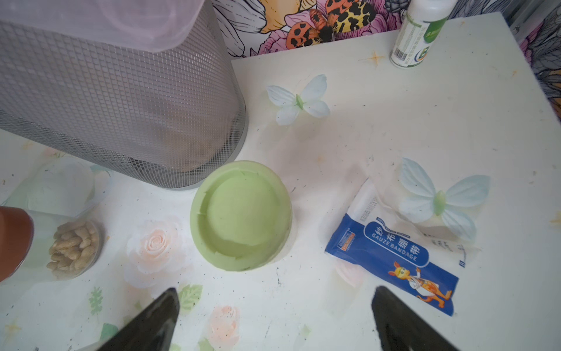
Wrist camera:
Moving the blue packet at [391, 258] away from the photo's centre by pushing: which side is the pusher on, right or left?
left
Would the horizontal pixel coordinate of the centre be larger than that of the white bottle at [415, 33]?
no
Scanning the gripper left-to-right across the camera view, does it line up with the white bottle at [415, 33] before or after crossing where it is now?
after
